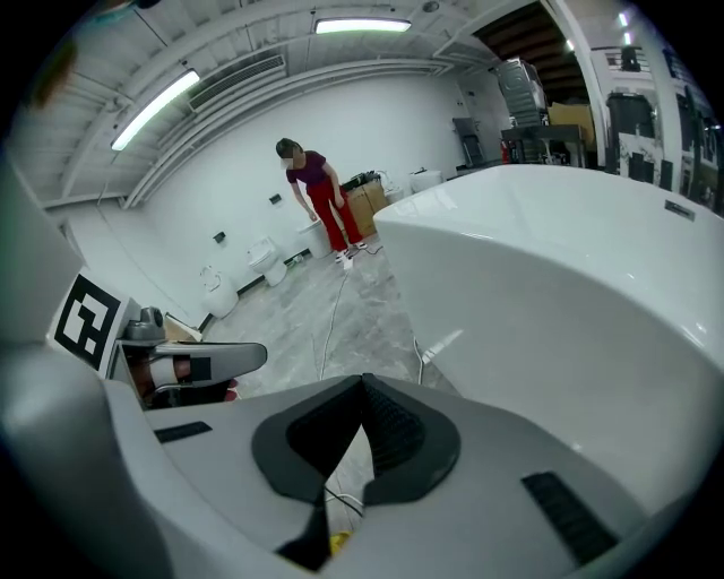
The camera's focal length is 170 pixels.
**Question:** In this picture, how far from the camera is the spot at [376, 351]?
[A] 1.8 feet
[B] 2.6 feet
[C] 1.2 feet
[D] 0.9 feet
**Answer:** B

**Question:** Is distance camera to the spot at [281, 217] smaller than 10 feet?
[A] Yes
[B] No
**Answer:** A

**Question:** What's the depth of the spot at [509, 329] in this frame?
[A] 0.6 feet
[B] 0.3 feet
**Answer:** A

